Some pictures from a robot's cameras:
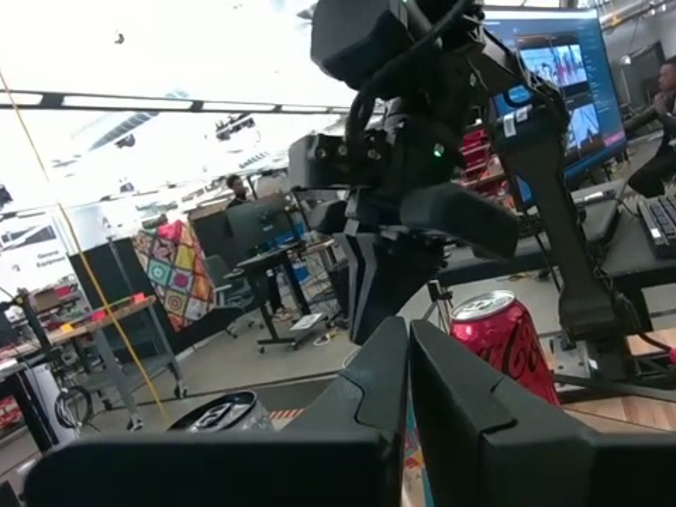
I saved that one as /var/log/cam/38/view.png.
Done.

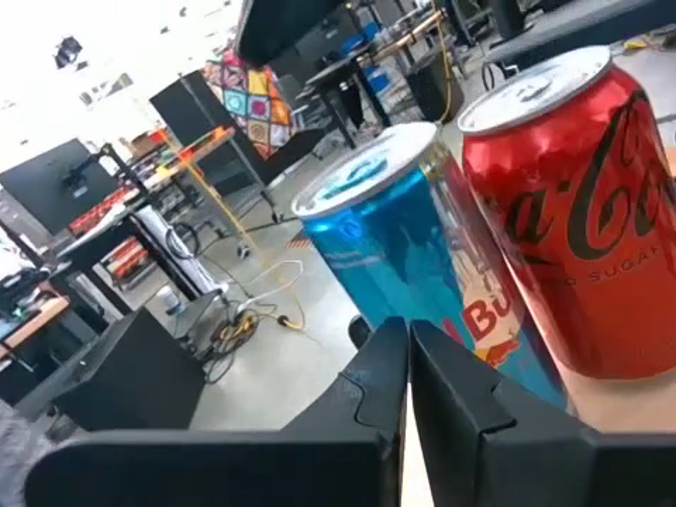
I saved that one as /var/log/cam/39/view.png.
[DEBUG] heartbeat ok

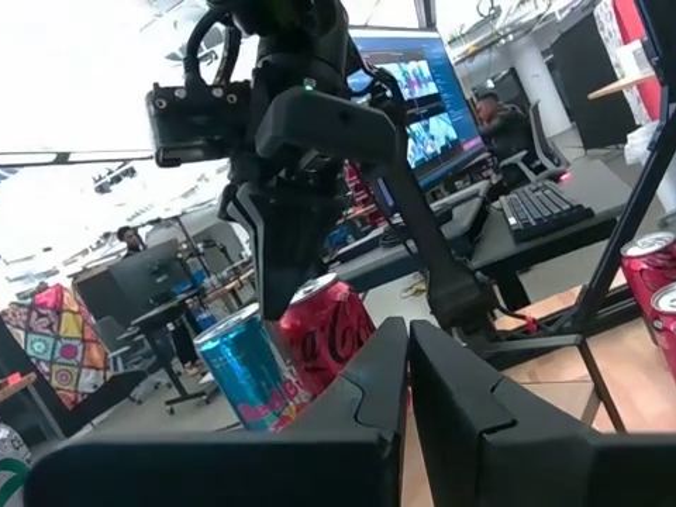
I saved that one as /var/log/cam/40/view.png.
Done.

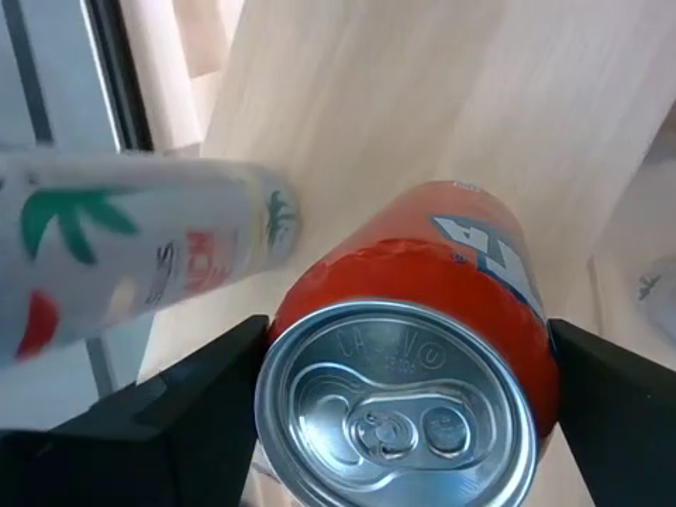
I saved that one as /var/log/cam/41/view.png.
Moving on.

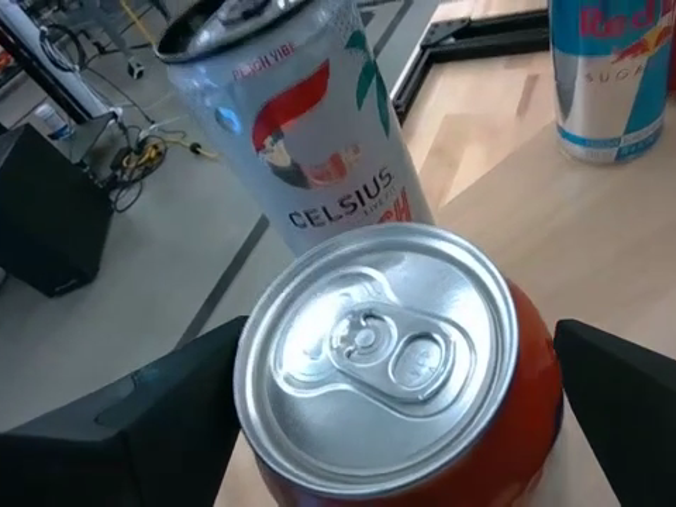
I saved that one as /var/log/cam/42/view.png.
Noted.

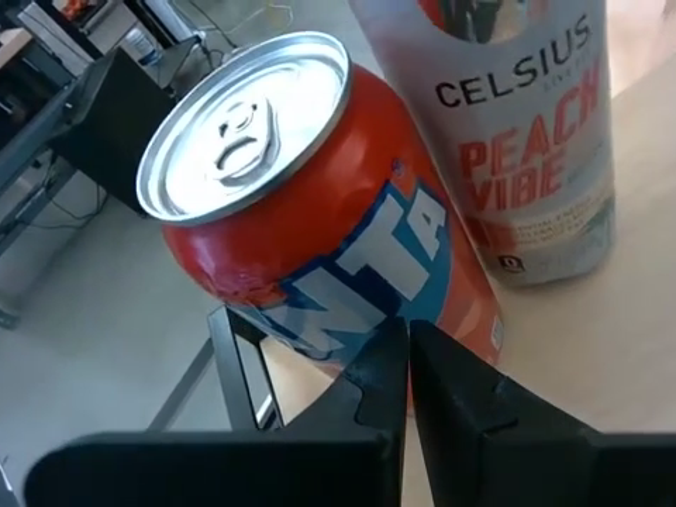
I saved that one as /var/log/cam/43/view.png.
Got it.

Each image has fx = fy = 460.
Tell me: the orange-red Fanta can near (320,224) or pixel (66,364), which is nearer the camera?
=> the orange-red Fanta can near (320,224)
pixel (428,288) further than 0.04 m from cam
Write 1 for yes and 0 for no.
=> 1
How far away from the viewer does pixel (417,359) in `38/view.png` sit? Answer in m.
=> 0.09 m
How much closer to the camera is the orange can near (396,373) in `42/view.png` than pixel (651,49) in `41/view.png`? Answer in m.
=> 0.09 m
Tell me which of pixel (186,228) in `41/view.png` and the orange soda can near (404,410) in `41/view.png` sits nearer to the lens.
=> the orange soda can near (404,410) in `41/view.png`
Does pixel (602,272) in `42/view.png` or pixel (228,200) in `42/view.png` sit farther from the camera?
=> pixel (228,200) in `42/view.png`
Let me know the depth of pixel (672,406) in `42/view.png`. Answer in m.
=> 0.07 m
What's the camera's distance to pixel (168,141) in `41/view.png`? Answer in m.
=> 0.43 m
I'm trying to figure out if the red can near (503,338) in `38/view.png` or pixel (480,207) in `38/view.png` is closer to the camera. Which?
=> pixel (480,207) in `38/view.png`
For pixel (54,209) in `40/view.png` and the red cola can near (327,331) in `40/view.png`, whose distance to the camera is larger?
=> pixel (54,209) in `40/view.png`
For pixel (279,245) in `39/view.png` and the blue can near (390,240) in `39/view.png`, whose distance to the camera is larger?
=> pixel (279,245) in `39/view.png`
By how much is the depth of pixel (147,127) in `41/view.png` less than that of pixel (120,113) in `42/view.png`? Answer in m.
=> 2.66 m
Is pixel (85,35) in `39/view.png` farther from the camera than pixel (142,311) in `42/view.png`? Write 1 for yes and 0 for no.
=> 1
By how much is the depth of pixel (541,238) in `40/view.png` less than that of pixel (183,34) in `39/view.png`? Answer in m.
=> 4.13 m
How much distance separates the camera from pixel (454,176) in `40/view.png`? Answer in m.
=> 1.27 m
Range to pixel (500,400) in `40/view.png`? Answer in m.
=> 0.06 m
